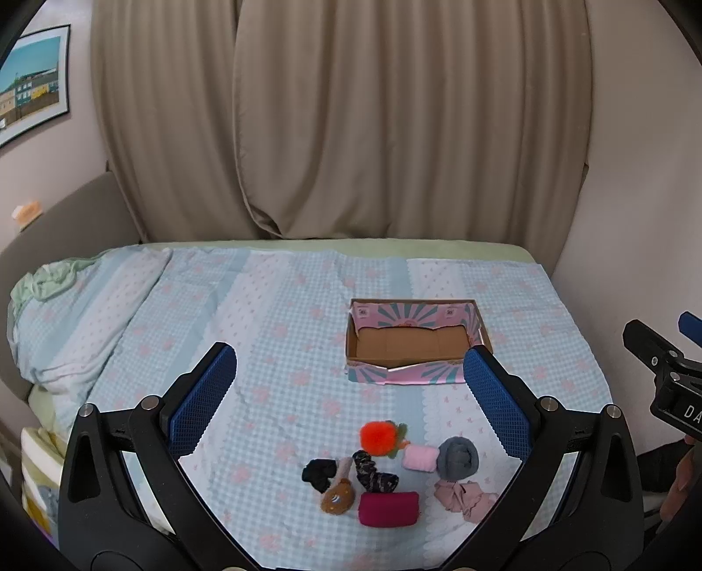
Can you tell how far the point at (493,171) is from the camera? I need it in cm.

87.1 centimetres

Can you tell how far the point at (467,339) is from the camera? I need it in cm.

68.2 centimetres

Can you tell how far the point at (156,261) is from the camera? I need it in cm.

96.1 centimetres

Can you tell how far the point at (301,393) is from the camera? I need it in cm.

59.2 centimetres

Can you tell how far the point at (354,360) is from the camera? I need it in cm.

55.9 centimetres

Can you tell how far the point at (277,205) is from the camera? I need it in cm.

91.3 centimetres

